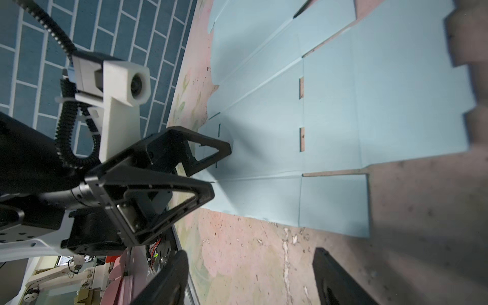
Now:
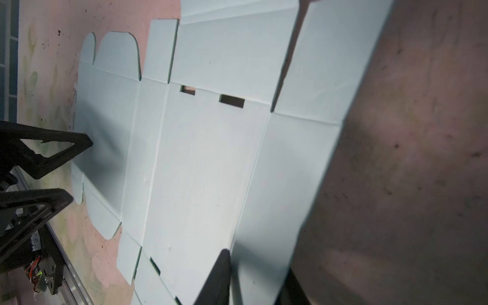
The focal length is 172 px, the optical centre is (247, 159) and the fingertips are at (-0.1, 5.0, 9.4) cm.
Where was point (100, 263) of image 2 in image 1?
[210, 251]
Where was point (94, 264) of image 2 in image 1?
[204, 251]
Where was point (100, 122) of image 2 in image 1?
[239, 131]
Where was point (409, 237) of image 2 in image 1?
out of view
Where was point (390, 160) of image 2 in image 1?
out of view
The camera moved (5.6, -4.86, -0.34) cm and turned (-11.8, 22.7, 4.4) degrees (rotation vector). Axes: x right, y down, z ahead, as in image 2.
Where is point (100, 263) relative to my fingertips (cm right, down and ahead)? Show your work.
Match in image 1: (210, 251)
Lens distortion: small
Without the rotation = (210, 251) rotated by (11.8, -22.7, -4.4) degrees = (142, 226)
Shift in x = 142 - 100 = 42 px
Pixels from centre = 142 - 247 = -105 px
Depth = (focal length * move right - pixels from centre * move ahead) / shift = (172 * 5.6 - (-105) * (-0.34)) / 42 = (963.2 - 35.7) / 42 = 927.5 / 42 = 22.1 cm
Right of the camera ≈ -19.0 cm
Down from the camera ≈ 12.6 cm
From the fingertips = (right, down, depth) - fingertips = (-19.0, 12.6, 22.1) - (-0.1, 5.0, 9.4) = (-18.9, 7.6, 12.7) cm
Would the fingertips close on that exact spot? no
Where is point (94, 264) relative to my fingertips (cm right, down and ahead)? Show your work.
Match in image 1: (204, 251)
Lens distortion: small
Without the rotation = (204, 251) rotated by (11.8, -22.7, -4.4) degrees = (135, 227)
Shift in x = 135 - 94 = 41 px
Pixels from centre = 135 - 247 = -112 px
Depth = (focal length * move right - pixels from centre * move ahead) / shift = (172 * 5.6 - (-112) * (-0.34)) / 41 = (963.2 - 38.08) / 41 = 925.12 / 41 = 22.6 cm
Right of the camera ≈ -20.3 cm
Down from the camera ≈ 12.9 cm
From the fingertips = (right, down, depth) - fingertips = (-20.3, 12.9, 22.6) - (-0.1, 5.0, 9.4) = (-20.2, 7.9, 13.2) cm
Would the fingertips close on that exact spot? no
